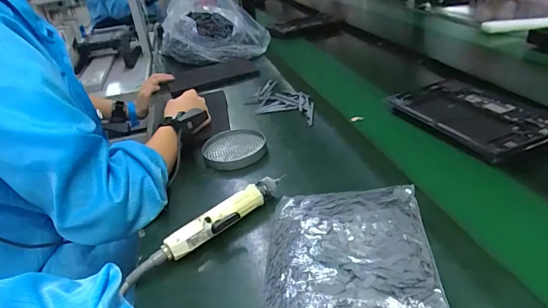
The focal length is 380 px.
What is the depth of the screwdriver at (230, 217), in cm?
51.7
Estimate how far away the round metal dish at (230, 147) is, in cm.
69.3
